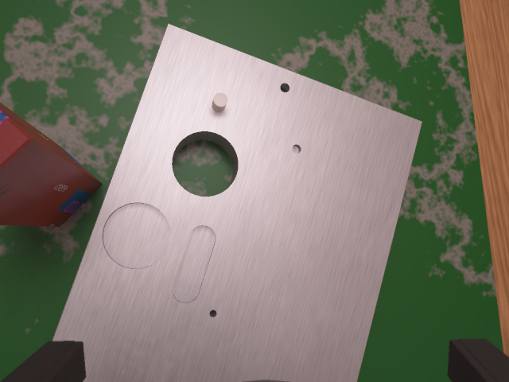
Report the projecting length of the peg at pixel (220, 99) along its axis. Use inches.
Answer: 0.4
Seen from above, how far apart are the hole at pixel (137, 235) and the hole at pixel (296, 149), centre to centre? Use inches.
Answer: 4.2
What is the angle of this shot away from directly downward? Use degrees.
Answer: 12
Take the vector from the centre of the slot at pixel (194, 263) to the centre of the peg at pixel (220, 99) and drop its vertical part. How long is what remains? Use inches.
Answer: 3.7
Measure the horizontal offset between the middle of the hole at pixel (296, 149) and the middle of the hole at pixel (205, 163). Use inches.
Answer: 2.2
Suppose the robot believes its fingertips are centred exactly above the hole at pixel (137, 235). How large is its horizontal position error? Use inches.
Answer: 2.2
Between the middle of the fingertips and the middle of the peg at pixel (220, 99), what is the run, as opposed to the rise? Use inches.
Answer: 4.4
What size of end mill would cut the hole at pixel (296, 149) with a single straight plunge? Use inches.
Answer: 0.2
